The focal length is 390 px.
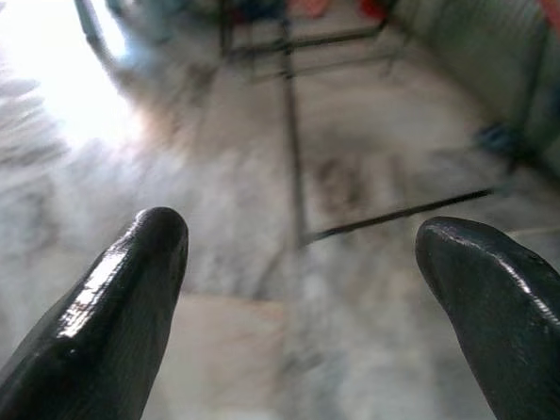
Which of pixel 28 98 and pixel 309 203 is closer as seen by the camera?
pixel 309 203

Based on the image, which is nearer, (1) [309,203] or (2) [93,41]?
(1) [309,203]

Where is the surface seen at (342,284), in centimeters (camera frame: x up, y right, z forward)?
(-16.3, 13.6, 82.0)

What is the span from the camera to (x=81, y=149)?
105.1 centimetres

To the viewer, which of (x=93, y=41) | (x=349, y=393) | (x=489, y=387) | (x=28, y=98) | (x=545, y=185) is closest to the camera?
(x=489, y=387)

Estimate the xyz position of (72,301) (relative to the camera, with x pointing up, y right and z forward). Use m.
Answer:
(-0.015, -0.034, 0.062)

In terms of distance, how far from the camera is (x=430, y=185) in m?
0.975

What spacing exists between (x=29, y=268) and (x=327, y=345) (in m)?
0.668

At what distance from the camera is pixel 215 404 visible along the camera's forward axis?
680 mm

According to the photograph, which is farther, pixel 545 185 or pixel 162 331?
pixel 545 185

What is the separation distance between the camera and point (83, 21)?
135.4 centimetres

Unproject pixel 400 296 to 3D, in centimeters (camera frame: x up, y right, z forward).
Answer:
(-18.5, 25.8, 80.9)

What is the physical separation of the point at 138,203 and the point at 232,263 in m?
0.291

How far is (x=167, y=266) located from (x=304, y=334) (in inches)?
28.39

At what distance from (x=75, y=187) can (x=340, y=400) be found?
795 millimetres

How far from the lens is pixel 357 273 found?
0.835 m

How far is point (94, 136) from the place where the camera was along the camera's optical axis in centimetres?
108.3

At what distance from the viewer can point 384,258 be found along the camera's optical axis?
33.65 inches

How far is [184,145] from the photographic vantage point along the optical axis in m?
1.060

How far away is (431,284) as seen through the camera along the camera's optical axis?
0.099 meters

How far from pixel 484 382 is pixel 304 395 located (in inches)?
26.97

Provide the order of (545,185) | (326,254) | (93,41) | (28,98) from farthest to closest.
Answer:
1. (93,41)
2. (28,98)
3. (545,185)
4. (326,254)

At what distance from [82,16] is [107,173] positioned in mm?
720
